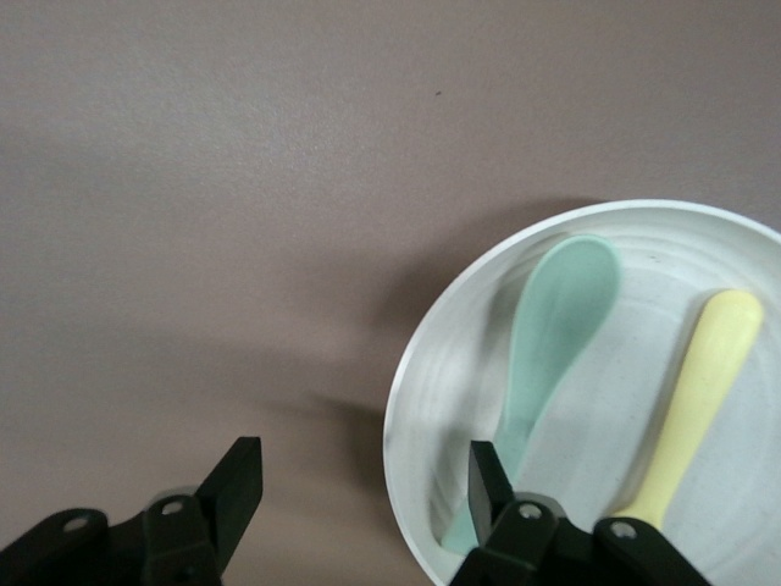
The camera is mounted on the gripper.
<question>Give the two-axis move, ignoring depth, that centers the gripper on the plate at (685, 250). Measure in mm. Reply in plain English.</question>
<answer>For a straight-on approach to the plate, shift the end effector 135 millimetres to the right and 79 millimetres up.</answer>
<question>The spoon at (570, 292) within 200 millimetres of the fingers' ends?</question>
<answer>Yes.</answer>
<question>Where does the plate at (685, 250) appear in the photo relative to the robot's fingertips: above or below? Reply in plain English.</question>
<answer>The plate at (685, 250) appears above the robot's fingertips in the photo.</answer>
